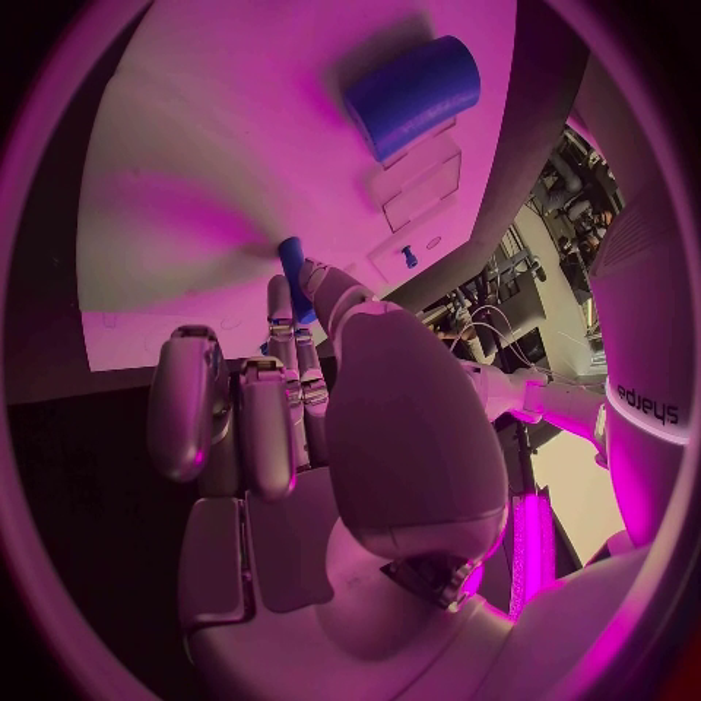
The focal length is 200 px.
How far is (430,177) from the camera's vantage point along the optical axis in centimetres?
11.1

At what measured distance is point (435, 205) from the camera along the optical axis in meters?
0.166

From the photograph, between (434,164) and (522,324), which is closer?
(434,164)

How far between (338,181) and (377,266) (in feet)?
0.404

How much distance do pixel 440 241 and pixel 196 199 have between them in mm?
278

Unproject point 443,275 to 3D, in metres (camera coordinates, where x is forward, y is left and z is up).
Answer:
(0.427, -0.237, 0.144)

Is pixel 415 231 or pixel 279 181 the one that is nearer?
pixel 279 181

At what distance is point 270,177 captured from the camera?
0.087m

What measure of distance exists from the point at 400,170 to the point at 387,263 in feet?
0.417

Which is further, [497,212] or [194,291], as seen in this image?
[497,212]

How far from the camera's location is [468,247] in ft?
1.097

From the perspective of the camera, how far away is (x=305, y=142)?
7.9 cm

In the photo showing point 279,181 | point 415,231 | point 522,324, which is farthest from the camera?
point 522,324

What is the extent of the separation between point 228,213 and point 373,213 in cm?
11.2

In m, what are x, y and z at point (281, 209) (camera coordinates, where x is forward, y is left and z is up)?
(0.109, 0.041, 0.071)

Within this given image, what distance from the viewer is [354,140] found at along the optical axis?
0.088 m

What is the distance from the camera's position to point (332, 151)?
0.293 ft

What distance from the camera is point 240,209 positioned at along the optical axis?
0.094 meters

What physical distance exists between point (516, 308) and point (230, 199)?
1737 mm

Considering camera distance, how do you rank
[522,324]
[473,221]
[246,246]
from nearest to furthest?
1. [246,246]
2. [473,221]
3. [522,324]

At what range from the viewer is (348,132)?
0.082 metres

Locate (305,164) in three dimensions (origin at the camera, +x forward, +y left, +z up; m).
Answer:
(0.090, 0.022, 0.083)

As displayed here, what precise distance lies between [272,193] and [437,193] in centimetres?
12.3
